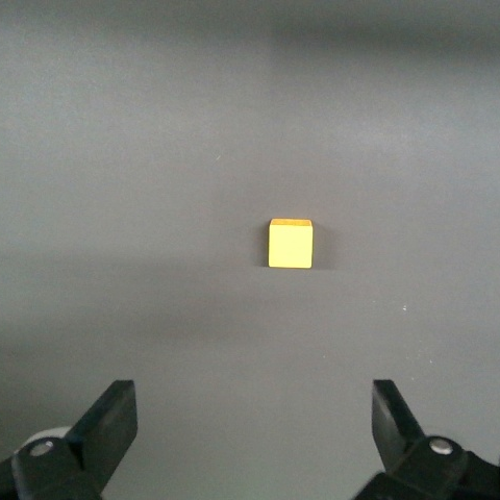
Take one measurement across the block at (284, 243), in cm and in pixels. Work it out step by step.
Actual size ≈ 5.2 cm
Edges: (268, 243), (313, 243)
Apparent size = 313 − 268 = 45 px
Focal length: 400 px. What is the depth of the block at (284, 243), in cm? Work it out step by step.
Depth = focal length × actual size ÷ apparent size = 400 × 5.2 ÷ 45 = 46.2 cm
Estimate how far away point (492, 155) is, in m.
0.49
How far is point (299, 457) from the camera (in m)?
0.59
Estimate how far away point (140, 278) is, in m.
0.54
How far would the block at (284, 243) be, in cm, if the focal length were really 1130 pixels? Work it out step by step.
Depth = focal length × actual size ÷ apparent size = 1130 × 5.2 ÷ 45 = 130.6 cm
